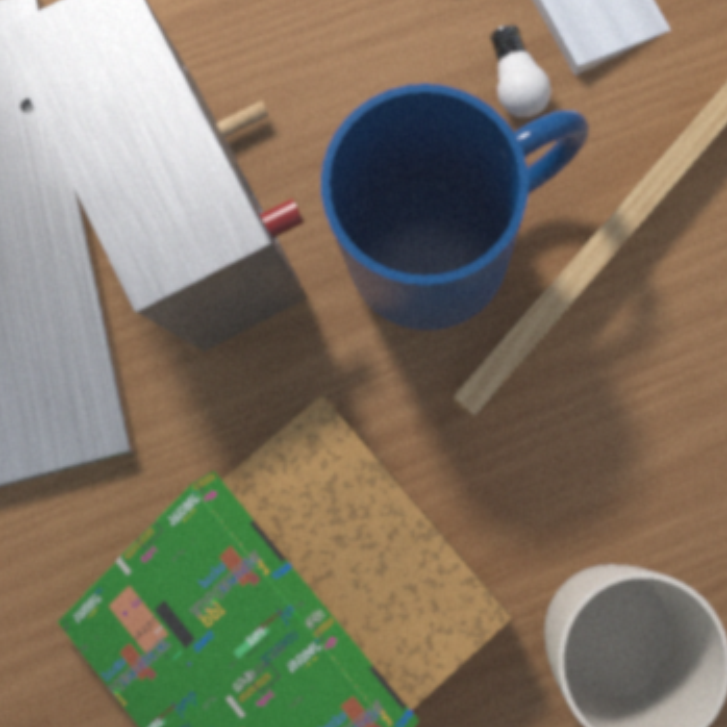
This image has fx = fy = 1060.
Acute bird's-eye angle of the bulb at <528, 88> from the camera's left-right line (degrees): 73
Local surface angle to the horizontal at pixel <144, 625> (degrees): 32
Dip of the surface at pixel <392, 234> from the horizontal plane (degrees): 0
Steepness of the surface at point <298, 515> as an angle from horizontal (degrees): 0
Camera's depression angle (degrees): 82
